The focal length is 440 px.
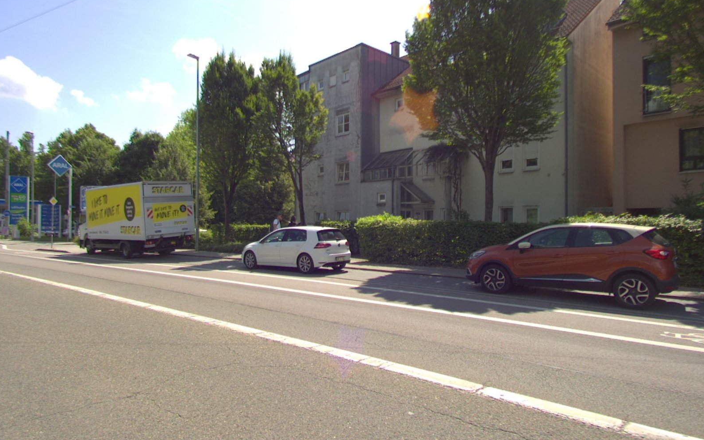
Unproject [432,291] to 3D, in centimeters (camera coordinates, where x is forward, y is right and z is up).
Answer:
(1056, 190, -165)

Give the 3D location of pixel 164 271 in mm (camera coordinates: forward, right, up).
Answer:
(14827, -6416, -1724)

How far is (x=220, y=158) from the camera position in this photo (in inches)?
995

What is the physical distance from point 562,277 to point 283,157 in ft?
47.2

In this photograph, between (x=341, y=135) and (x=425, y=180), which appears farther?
(x=341, y=135)

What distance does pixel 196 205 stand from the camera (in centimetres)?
2297

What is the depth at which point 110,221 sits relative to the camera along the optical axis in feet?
68.4

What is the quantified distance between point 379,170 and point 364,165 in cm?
129

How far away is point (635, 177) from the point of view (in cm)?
1691

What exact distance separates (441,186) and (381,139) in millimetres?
4973

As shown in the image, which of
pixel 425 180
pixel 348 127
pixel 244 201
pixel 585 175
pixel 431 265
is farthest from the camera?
pixel 244 201

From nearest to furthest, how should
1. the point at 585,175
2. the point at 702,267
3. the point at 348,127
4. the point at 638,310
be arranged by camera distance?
1. the point at 638,310
2. the point at 702,267
3. the point at 585,175
4. the point at 348,127

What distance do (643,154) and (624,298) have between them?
10.7 metres

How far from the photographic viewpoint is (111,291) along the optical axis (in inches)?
380

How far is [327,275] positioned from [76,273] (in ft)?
26.2

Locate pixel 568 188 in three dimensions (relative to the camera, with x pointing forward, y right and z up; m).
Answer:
(18.26, 8.70, 1.25)

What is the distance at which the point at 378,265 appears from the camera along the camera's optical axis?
15961mm

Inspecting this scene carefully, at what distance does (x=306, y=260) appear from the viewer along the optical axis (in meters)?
13.6

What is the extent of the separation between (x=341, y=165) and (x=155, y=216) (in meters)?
10.9

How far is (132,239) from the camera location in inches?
772

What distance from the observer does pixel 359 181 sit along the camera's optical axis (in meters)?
24.7

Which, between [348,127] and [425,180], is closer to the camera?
[425,180]
